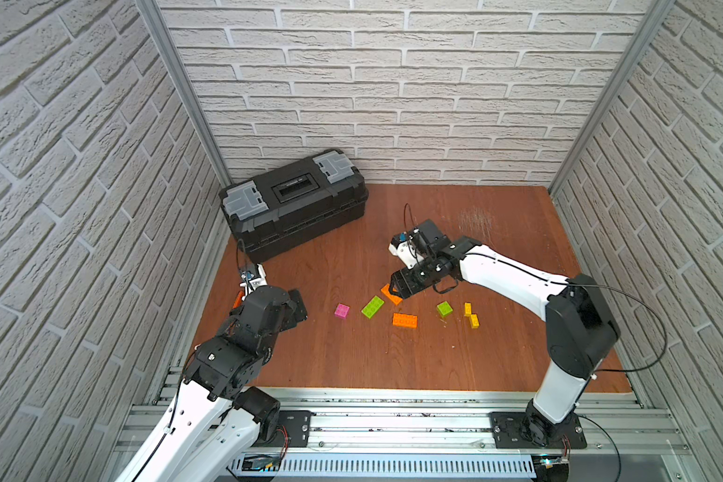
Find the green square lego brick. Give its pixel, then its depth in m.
(444, 309), 0.927 m
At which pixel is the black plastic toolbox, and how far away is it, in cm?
(271, 221), 92.6 cm
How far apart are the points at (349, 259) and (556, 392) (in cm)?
63.1
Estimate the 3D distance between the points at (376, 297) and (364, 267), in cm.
10.9
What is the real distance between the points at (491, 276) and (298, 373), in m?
0.54
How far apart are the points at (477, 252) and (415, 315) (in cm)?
36.1
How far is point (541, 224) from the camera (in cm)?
114.0
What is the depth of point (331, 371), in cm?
84.0
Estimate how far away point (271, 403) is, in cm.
67.3
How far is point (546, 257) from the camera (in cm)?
106.1
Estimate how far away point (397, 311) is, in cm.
93.6
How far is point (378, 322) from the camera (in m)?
0.92
